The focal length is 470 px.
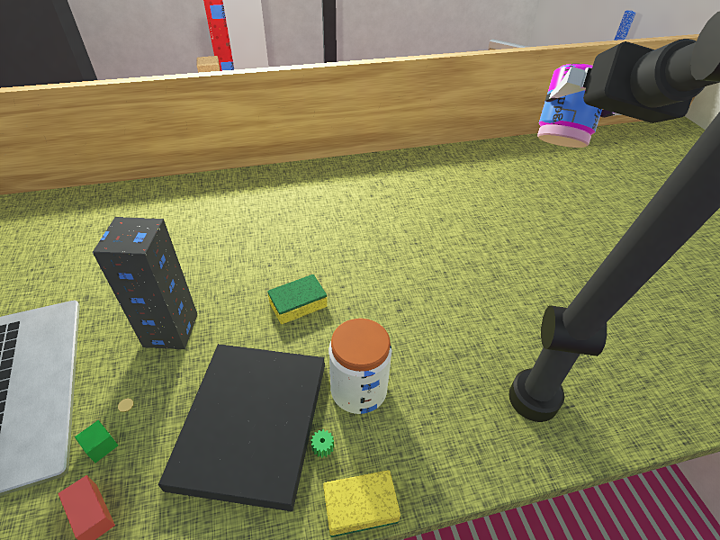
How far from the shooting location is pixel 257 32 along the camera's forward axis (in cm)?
226.1

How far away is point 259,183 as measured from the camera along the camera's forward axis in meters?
1.065

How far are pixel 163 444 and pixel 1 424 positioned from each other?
22.4cm

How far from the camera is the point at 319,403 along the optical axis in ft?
2.241

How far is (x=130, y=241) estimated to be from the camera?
0.610m

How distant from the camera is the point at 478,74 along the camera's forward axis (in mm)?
1088

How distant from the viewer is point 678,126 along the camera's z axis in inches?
50.94

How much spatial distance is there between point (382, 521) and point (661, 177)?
3.375 ft

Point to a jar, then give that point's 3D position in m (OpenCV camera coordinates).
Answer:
[359,365], at (-0.001, 0.120, 0.586)

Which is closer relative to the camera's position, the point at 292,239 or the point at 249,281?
the point at 249,281

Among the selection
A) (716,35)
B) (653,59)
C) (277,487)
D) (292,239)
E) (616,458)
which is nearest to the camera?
(716,35)

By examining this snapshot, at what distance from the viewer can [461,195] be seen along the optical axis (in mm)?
1047

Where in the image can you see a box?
[247,428]

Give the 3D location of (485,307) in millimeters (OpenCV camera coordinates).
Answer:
(220, 65, 819)

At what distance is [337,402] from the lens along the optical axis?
26.38 inches

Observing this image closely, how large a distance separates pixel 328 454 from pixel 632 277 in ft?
1.402

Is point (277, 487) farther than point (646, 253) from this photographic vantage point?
Yes

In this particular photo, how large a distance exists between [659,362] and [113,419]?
0.831 metres

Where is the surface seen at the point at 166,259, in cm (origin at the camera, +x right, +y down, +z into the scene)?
(-27.3, -1.5, 66.1)

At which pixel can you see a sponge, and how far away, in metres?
(361, 503), 0.561 metres
